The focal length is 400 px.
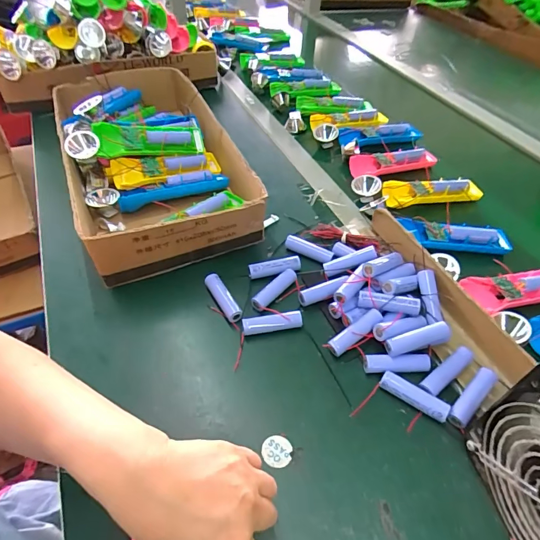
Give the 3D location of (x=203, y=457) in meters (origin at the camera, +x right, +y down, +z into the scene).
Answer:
(-0.043, 0.122, 0.258)

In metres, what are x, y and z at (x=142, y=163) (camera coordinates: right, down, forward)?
(-0.184, -0.154, 0.572)

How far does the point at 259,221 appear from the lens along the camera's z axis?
1.656ft

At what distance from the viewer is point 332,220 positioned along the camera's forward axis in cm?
58.2

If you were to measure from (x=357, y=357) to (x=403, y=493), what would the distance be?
0.132 metres

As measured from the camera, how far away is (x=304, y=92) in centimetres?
85.1

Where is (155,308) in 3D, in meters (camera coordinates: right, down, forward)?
(-0.135, 0.045, 0.466)

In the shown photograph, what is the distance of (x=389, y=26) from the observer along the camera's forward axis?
120.2 cm

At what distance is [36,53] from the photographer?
70.2 cm

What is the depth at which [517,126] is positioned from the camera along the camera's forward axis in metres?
0.789

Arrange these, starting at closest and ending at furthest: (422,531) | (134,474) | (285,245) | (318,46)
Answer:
(134,474), (422,531), (285,245), (318,46)

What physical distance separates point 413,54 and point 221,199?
42.96 inches

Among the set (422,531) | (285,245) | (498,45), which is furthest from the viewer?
(498,45)

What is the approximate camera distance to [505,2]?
3.787ft

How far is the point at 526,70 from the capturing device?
1.160 meters

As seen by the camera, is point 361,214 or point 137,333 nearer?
point 137,333

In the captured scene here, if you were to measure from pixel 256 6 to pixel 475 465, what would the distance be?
1.868m

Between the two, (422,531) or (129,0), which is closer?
(422,531)

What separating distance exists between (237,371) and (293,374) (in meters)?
0.059

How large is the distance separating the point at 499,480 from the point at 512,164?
0.685 meters

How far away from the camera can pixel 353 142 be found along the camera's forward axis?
2.223 ft

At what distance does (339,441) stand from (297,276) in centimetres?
20.1

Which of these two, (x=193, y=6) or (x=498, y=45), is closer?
(x=498, y=45)
